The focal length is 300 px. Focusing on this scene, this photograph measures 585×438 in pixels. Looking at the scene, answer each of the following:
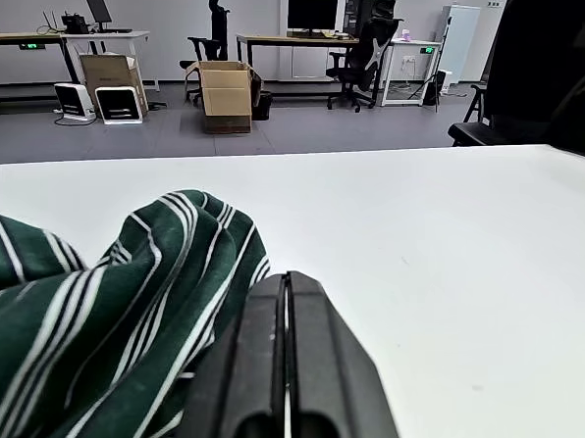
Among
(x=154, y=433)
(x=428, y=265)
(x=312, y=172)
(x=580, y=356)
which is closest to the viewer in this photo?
(x=154, y=433)

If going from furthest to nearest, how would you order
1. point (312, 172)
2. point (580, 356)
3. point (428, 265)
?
point (312, 172), point (428, 265), point (580, 356)

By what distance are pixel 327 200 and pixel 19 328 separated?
252mm

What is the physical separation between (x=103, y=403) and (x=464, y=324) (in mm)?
205

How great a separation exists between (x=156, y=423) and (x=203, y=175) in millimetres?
267

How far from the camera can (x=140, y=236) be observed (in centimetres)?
17.3

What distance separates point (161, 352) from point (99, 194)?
22.8 cm

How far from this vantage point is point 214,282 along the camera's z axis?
165mm

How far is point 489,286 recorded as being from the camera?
218 millimetres

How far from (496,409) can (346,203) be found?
0.21m

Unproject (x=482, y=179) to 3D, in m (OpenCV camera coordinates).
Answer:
(0.243, -0.050, 0.384)

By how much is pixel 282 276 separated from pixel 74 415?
0.423 feet

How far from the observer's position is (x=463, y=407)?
14.2 centimetres

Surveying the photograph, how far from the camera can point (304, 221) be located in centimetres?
27.8

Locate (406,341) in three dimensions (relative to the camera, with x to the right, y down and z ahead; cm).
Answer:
(6.9, 7.4, 17.4)

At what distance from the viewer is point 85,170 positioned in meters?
0.34

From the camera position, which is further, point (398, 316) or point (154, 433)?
point (398, 316)

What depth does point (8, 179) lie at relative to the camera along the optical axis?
317 millimetres

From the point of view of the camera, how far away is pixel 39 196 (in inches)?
11.54

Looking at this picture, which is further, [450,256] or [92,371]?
[450,256]

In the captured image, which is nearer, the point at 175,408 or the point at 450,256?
the point at 175,408

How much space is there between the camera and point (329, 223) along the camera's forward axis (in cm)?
27.7

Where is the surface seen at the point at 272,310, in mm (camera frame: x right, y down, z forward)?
(-5, 23, 75)
